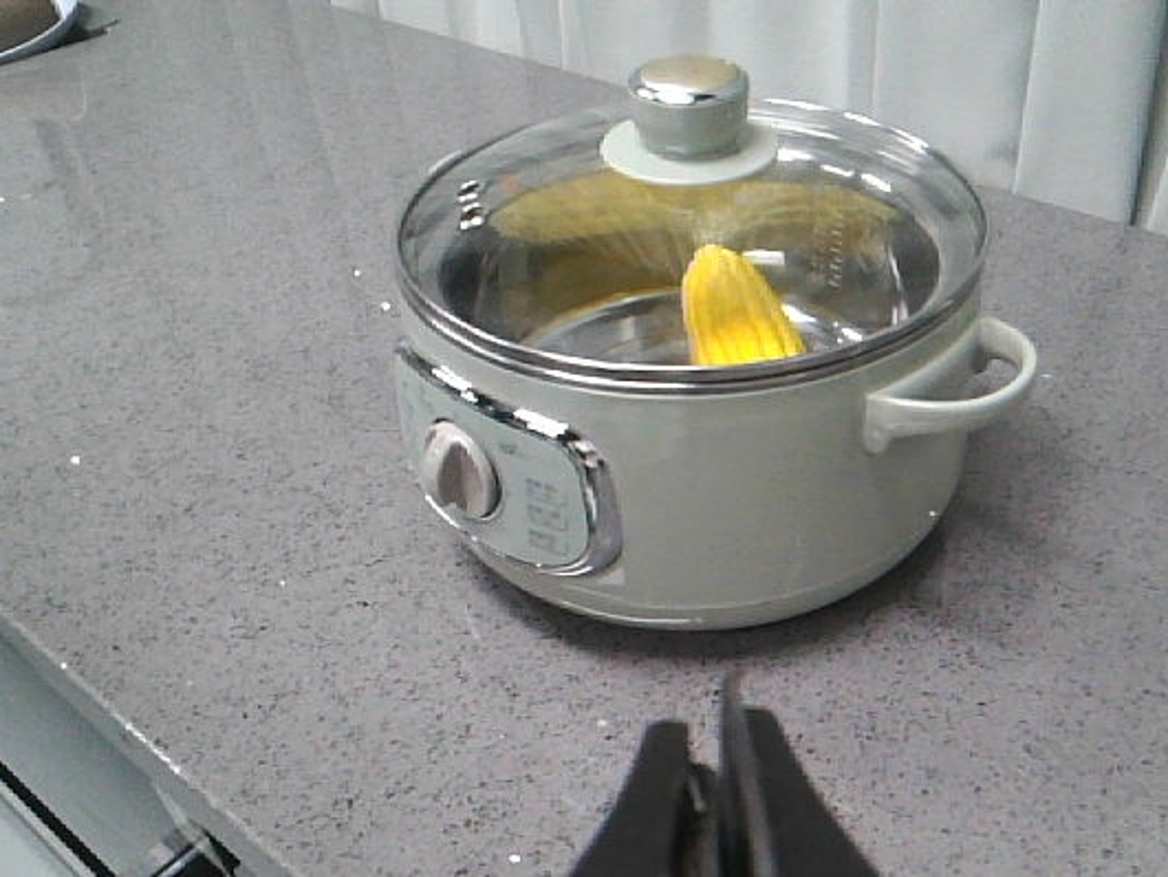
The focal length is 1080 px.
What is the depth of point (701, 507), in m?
0.384
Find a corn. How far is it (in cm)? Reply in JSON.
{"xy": [737, 325], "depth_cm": 46.3}
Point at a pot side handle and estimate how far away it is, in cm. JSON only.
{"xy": [893, 417], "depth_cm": 37.3}
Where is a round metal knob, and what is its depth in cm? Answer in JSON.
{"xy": [688, 98], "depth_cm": 39.7}
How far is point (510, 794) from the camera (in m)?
0.397
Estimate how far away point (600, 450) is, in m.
0.373
